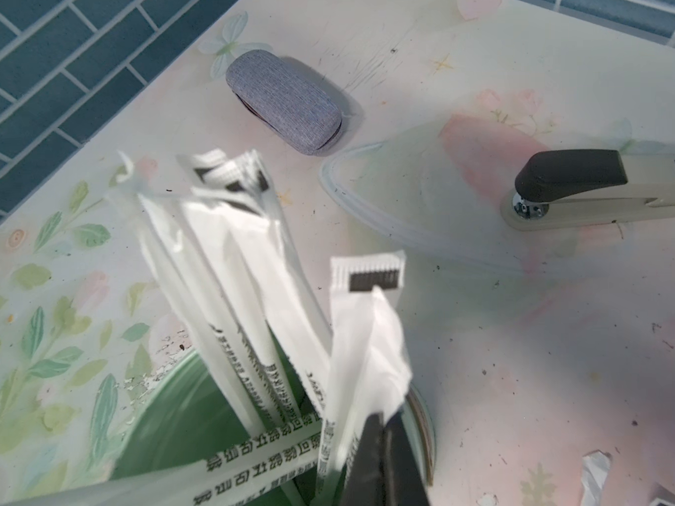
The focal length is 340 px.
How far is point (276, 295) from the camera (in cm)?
8.9
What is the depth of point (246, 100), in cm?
36.0
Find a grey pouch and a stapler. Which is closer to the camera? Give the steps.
Grey pouch: at (282, 98), depth ≈ 34.0 cm
Stapler: at (577, 187), depth ≈ 23.0 cm
Depths: 23.0 < 34.0
Answer: stapler
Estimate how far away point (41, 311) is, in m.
0.339
